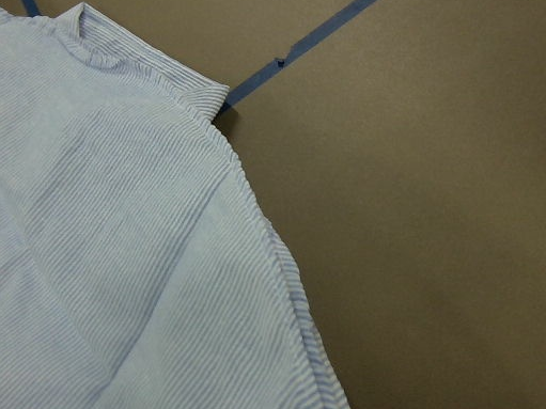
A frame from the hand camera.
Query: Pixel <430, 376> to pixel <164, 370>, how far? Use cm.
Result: 12
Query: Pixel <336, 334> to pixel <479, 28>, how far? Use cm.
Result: 19
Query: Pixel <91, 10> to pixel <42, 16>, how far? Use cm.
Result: 5
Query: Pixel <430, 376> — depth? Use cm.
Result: 23
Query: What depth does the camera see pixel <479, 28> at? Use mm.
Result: 273
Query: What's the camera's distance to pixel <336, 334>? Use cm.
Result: 25
